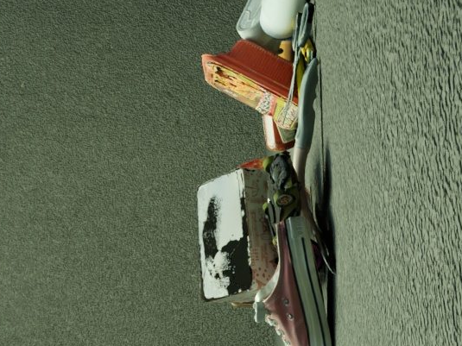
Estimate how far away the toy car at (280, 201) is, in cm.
102.6
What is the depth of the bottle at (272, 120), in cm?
149.6
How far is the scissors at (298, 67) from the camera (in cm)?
109.8
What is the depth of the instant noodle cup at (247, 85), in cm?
130.2
